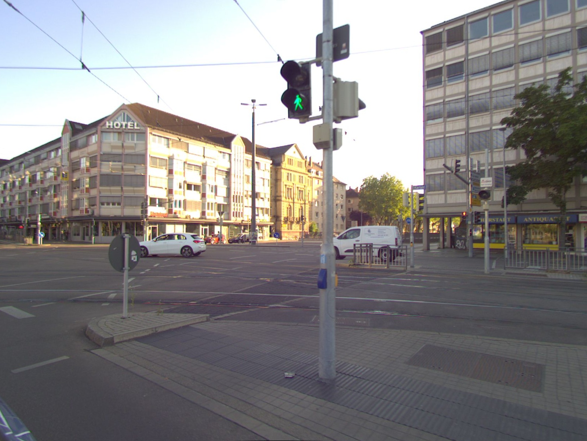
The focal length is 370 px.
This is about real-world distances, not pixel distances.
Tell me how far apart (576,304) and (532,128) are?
18563 millimetres

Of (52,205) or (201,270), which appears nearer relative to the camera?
(201,270)

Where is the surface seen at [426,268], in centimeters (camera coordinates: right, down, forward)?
(567, 199, 1586)

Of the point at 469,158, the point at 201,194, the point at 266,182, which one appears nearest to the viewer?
the point at 469,158

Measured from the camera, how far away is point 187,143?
58692 millimetres

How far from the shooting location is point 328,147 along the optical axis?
11.6 ft

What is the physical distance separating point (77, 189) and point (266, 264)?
171 ft

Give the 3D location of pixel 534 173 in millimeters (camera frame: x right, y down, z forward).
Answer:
(16742, -3164, 25934)

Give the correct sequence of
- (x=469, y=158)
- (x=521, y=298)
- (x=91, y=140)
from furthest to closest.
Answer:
(x=91, y=140), (x=469, y=158), (x=521, y=298)

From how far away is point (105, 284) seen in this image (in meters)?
10.2

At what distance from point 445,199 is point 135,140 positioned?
42.5m

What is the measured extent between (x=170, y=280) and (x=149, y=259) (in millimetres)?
10640

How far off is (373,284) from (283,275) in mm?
3565

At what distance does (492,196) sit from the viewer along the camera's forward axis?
98.4 feet

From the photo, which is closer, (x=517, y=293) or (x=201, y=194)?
(x=517, y=293)

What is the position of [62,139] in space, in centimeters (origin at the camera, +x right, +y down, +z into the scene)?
(-3865, -1321, 6008)

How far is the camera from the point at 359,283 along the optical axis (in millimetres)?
11281

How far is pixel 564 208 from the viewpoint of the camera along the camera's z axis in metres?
23.5

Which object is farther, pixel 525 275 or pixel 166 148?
pixel 166 148

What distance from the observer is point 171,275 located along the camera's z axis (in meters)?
12.6

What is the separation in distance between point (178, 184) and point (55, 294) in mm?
50495

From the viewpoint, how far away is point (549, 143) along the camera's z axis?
22.6m

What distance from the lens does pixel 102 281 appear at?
10.9 meters
